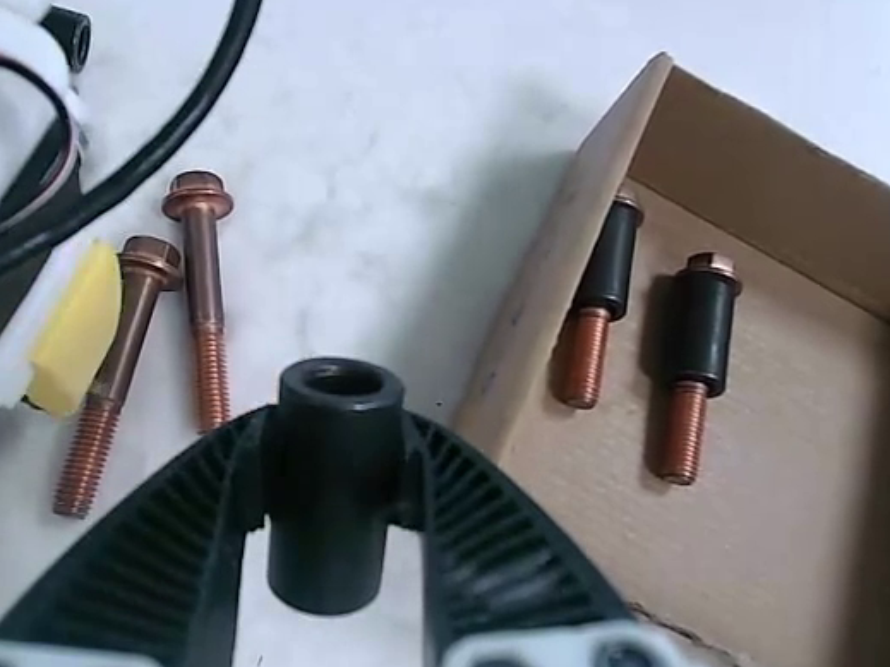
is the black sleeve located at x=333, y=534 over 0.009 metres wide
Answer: Yes
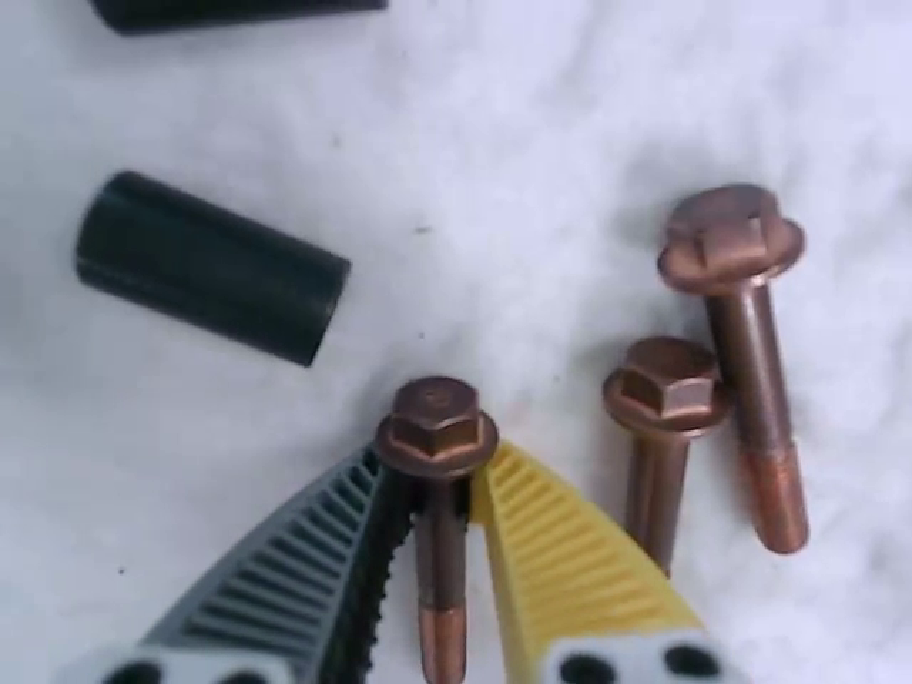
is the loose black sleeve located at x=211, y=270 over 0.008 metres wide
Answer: Yes
